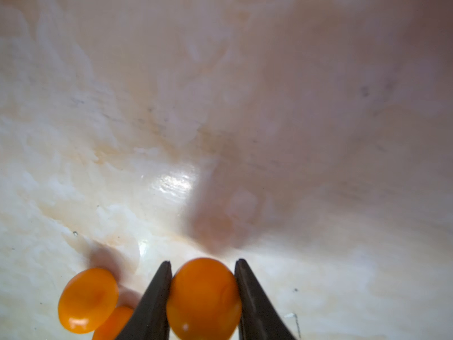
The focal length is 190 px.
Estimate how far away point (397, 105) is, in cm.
6.8
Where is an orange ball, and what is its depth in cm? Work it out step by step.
Position in the image: (87, 301)
Endpoints: (67, 284), (108, 316)
Size in the image = sqrt((108 - 67)^2 + (316 - 284)^2) = 52 px
Actual size: about 3.1 cm
Depth = focal length * actual size / size in the image = 190 * 3.1 / 52 = 11.3 cm
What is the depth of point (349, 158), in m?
0.077
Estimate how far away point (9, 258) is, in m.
0.151
